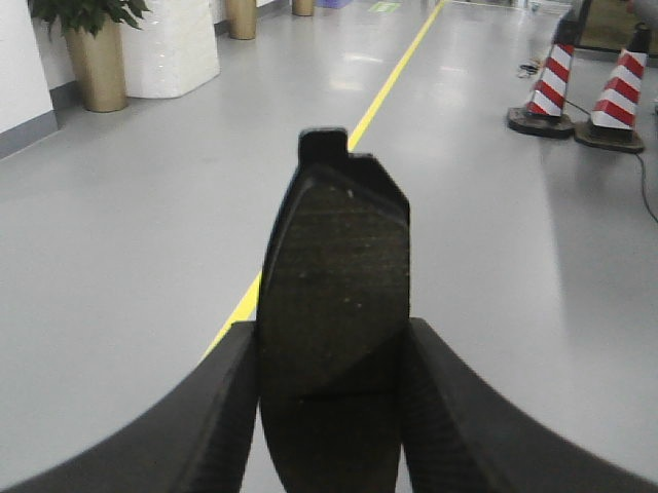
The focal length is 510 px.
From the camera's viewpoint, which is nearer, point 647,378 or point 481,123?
point 647,378

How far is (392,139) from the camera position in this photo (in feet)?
9.388

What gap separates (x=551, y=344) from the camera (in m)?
1.575

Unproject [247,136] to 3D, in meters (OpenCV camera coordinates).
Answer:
(-0.446, -0.524, 2.785)

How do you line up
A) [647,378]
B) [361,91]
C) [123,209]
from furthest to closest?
[361,91] → [123,209] → [647,378]

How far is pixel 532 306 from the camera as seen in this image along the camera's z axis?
172.3 centimetres

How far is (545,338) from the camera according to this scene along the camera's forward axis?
1.599 m

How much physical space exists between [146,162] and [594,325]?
2010mm

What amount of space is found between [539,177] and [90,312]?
211.8 cm

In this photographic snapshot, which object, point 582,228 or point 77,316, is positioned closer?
point 77,316

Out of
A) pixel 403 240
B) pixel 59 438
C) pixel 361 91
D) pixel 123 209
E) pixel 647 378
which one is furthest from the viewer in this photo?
pixel 361 91

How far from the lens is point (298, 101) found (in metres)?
3.309

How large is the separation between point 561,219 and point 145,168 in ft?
6.243

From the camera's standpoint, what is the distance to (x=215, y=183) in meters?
2.308

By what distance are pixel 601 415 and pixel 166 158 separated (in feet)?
6.828

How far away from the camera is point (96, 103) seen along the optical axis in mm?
2922

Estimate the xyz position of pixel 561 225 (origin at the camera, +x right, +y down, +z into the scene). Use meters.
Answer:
(1.001, -0.026, 2.189)

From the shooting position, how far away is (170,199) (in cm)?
216.9

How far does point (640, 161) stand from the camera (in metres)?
2.812

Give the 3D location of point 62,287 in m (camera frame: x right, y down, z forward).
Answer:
(-0.869, 0.182, 1.668)

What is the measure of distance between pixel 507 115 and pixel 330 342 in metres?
3.373

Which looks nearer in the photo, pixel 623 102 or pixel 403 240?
pixel 403 240

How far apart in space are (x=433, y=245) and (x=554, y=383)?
0.699 m
